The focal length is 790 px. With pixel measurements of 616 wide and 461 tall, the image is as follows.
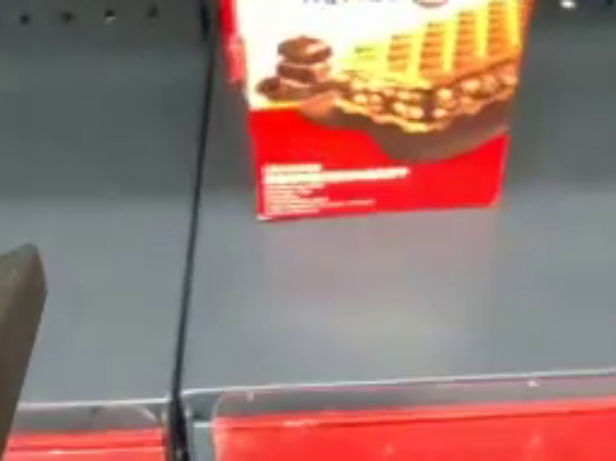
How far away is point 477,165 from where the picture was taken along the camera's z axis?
32.5 cm

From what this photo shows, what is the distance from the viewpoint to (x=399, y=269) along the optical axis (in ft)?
0.995

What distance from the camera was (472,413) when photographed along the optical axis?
248mm

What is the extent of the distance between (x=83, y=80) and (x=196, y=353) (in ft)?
0.773

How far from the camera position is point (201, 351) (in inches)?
10.52

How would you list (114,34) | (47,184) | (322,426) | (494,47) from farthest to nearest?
(114,34) → (47,184) → (494,47) → (322,426)

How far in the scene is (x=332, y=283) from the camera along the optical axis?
297 millimetres

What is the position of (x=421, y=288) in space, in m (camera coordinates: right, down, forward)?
(0.042, 0.023, 0.293)

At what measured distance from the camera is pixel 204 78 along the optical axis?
1.469 ft

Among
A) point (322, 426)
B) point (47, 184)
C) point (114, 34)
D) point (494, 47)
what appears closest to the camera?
point (322, 426)

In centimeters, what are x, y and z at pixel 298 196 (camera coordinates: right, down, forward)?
(-0.4, -1.3, 32.6)

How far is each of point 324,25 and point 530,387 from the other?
0.146 metres

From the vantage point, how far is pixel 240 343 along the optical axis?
27.0cm

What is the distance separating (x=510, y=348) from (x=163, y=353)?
0.119 m

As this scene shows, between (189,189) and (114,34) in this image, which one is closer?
(189,189)

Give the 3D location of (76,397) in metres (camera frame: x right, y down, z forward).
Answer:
(-0.076, 0.055, 0.251)

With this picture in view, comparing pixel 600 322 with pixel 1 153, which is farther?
pixel 1 153

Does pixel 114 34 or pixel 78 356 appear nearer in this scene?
pixel 78 356

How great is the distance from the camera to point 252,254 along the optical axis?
31.2 centimetres

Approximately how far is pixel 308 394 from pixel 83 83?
0.267 meters

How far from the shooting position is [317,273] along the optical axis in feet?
0.989

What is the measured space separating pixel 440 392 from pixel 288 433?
0.052 meters

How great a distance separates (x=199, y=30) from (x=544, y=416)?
1.091 feet
